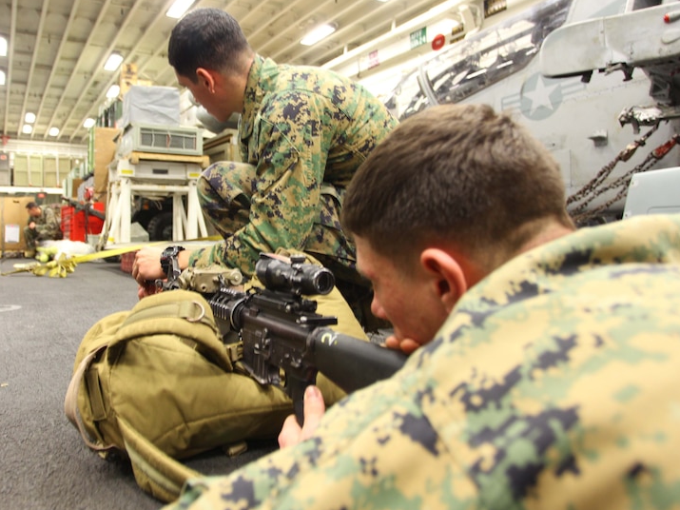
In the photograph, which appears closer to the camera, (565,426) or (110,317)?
(565,426)

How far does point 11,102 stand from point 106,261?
953cm

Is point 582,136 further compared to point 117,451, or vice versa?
point 582,136

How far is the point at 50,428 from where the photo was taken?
1276mm

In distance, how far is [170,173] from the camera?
16.6 feet

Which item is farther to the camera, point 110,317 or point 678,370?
point 110,317

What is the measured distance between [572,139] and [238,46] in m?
1.91

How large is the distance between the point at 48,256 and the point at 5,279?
938 millimetres

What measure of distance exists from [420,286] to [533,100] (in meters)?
2.59

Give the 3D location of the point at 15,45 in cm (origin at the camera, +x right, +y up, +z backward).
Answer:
(-678, 439, -898)

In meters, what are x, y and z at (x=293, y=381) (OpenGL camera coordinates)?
(-0.11, -0.27, -1.06)

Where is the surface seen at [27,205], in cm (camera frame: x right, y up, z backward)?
(-605, 96, -844)

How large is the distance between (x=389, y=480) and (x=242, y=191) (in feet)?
5.65

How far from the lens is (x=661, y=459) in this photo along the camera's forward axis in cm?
30

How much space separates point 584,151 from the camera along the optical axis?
8.95 feet

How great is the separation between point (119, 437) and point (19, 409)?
1.93 ft

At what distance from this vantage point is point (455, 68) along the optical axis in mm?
3164

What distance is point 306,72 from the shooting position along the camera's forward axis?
168 cm

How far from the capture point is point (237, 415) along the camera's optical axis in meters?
1.16

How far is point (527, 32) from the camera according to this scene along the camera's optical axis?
2.83 metres

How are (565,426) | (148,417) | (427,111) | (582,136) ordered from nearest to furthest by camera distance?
(565,426) < (427,111) < (148,417) < (582,136)

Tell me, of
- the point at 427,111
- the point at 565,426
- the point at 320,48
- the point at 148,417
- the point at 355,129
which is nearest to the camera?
the point at 565,426

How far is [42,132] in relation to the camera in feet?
55.4
